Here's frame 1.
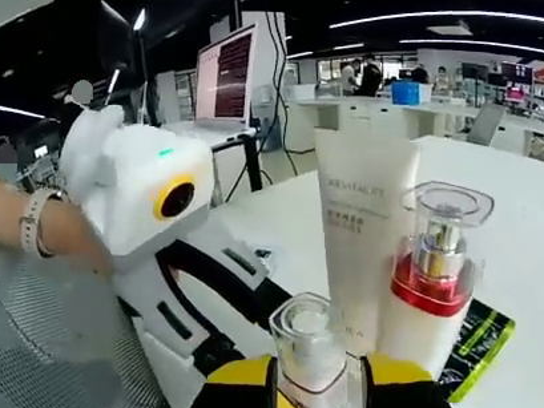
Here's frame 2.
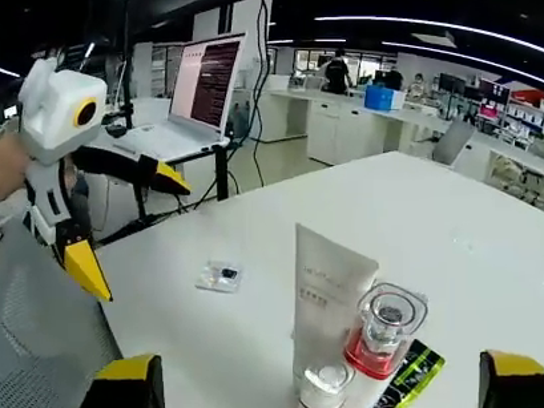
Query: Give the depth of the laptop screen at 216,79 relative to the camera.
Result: 579 mm.
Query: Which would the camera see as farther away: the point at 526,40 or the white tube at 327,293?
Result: The point at 526,40.
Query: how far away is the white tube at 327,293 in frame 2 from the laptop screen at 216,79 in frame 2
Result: 556 mm.
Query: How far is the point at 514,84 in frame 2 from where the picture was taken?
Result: 3597 mm.
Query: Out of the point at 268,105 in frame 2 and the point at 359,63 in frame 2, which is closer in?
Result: The point at 268,105 in frame 2.
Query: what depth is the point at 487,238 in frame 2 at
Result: 498 mm.
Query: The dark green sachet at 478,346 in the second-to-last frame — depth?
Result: 173 mm.
